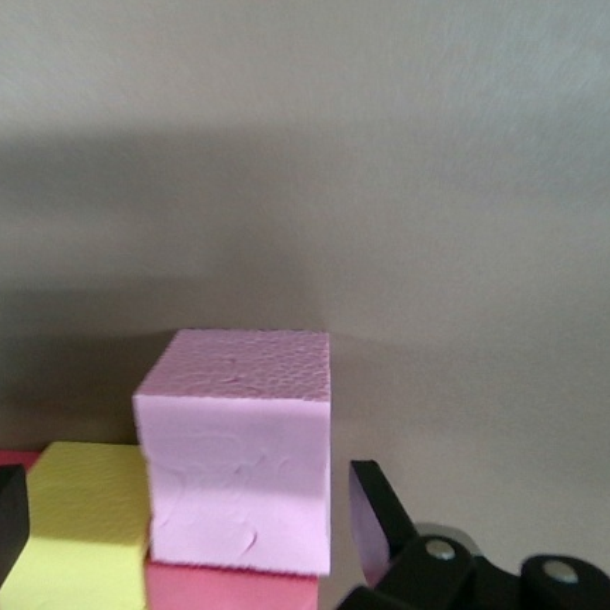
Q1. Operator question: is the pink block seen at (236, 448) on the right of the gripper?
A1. Yes

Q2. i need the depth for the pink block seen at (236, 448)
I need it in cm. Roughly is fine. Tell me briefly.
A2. Approximately 16 cm.

